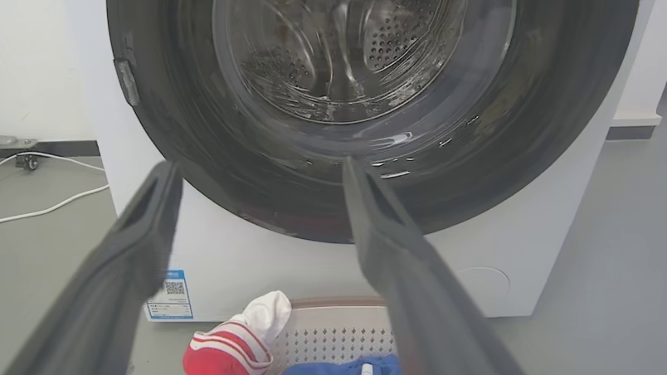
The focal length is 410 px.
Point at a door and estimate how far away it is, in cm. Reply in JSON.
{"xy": [167, 20], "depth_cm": 39.6}
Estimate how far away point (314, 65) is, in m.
0.48
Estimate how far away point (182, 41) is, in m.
0.41
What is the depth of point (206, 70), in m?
0.44
